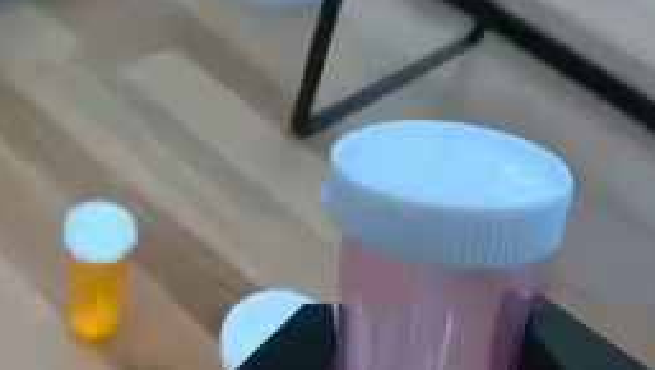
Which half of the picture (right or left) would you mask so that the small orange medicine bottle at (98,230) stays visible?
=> right
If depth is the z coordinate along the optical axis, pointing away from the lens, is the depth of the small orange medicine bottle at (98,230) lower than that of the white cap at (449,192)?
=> no
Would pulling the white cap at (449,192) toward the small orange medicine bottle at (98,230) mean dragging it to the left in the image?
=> yes
